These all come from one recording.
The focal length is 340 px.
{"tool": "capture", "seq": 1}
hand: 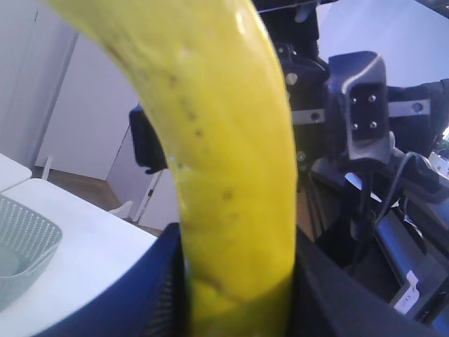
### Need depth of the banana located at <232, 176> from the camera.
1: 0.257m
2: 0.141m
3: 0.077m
3: 0.077m

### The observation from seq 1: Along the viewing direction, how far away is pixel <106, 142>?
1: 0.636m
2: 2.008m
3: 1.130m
2: 2.008m

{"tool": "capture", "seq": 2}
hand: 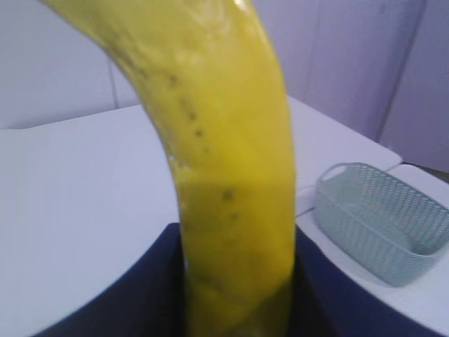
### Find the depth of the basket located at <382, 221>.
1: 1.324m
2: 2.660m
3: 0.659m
3: 0.659m

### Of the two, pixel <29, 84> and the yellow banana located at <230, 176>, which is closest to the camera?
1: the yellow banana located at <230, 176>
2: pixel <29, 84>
1: the yellow banana located at <230, 176>

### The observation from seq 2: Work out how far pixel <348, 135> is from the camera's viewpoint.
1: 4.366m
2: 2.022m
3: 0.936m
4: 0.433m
3: 0.936m

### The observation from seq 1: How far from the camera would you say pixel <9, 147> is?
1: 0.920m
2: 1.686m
2: 1.686m

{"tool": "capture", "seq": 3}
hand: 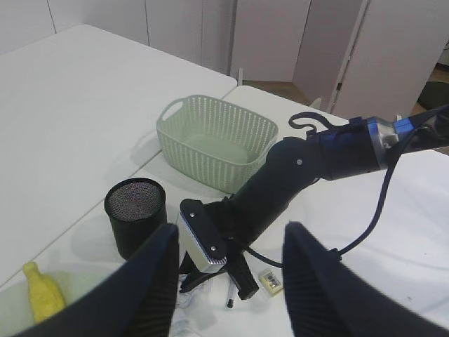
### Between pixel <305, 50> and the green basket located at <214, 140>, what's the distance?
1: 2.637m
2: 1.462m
2: 1.462m

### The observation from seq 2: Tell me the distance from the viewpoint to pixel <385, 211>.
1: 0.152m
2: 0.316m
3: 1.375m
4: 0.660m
4: 0.660m

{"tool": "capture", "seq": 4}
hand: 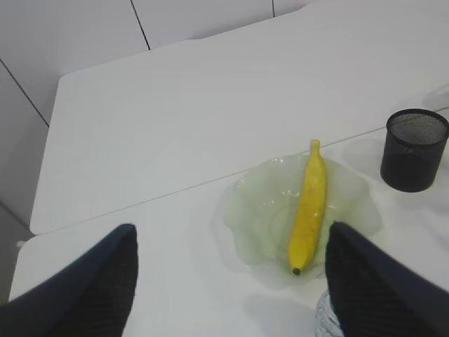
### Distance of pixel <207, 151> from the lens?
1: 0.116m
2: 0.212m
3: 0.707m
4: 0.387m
3: 0.707m

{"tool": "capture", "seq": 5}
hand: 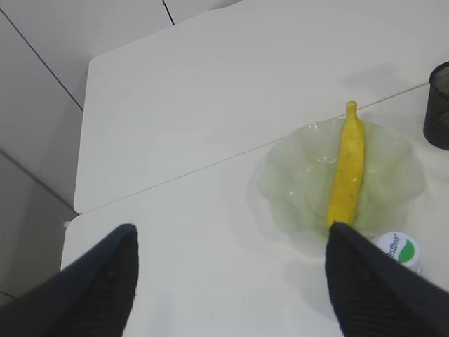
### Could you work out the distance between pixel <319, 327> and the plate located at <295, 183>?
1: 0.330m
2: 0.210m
2: 0.210m

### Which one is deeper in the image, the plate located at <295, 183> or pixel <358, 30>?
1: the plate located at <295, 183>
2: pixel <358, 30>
2: pixel <358, 30>

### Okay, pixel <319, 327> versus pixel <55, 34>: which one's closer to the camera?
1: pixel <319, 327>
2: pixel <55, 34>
1: pixel <319, 327>

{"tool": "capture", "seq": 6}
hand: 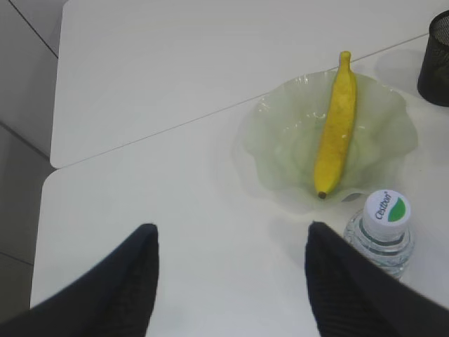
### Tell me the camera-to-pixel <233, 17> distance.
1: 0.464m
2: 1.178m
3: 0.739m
3: 0.739m

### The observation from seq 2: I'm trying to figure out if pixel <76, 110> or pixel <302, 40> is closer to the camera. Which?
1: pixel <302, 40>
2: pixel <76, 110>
2: pixel <76, 110>

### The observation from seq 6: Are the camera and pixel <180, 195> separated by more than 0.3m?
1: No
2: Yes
2: Yes

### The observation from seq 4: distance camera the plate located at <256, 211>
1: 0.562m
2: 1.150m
1: 0.562m

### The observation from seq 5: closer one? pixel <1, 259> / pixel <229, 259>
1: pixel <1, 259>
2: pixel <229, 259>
2: pixel <229, 259>

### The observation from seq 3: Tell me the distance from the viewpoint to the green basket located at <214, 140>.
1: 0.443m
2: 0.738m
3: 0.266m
2: 0.738m

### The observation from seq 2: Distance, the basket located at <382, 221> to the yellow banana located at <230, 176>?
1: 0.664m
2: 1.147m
1: 0.664m

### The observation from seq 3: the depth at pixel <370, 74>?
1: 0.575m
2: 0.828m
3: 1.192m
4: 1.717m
4: 1.717m

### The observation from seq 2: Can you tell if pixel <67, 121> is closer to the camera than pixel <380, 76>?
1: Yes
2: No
1: Yes

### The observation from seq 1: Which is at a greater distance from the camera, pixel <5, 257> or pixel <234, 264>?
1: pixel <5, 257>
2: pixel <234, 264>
1: pixel <5, 257>

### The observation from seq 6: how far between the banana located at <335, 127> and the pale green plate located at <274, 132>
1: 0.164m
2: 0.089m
2: 0.089m

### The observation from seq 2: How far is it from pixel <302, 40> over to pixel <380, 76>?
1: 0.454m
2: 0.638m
2: 0.638m

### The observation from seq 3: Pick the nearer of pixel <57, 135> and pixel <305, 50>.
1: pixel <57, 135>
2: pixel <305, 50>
1: pixel <57, 135>

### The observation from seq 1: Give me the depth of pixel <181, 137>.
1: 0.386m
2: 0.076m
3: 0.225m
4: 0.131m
2: 0.076m

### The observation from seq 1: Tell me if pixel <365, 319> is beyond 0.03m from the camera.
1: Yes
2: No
1: Yes

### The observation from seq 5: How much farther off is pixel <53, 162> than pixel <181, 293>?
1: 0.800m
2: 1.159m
1: 0.800m

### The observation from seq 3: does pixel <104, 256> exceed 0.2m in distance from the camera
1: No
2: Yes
2: Yes

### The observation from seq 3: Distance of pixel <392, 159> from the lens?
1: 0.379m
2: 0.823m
1: 0.379m

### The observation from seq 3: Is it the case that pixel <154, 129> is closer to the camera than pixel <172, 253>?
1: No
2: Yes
1: No

